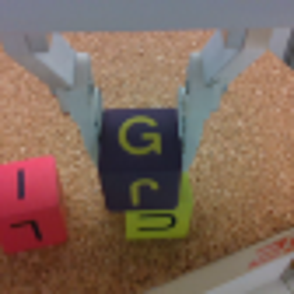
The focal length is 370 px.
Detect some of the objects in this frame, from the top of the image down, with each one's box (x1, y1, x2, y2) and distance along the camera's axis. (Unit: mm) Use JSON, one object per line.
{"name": "red cube", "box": [0, 158, 66, 252], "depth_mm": 186}
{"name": "yellow-green cube", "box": [126, 172, 192, 238], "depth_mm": 196}
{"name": "white box", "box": [147, 228, 294, 294], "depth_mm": 263}

